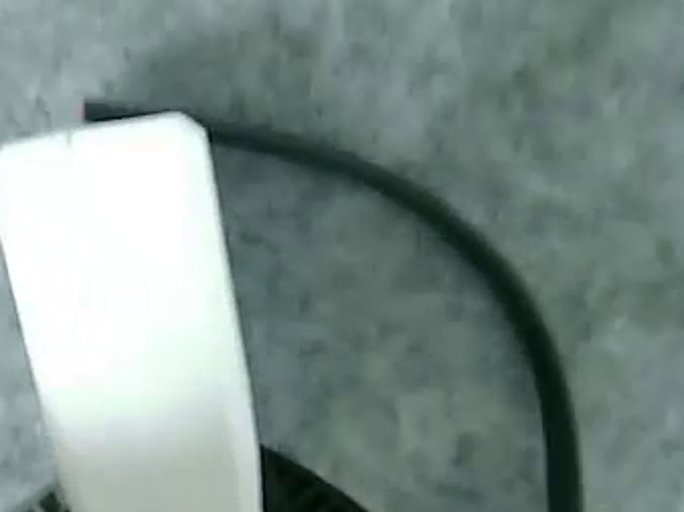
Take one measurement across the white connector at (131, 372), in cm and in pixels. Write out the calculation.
True size ≈ 2.1 cm
Edges: (38, 392), (242, 349)
Size in pixels = √((242 - 38)² + (392 - 349)²) = 208 px
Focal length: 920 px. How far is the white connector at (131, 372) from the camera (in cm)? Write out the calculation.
Depth = focal length × true size / size in pixels = 920 × 2.1 / 208 = 9.3 cm
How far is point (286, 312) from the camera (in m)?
0.139
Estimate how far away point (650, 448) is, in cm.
14.9
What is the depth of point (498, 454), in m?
0.149
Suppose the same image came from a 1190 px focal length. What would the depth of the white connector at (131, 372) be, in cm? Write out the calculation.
Depth = focal length × true size / size in pixels = 1190 × 2.1 / 208 = 12.0 cm
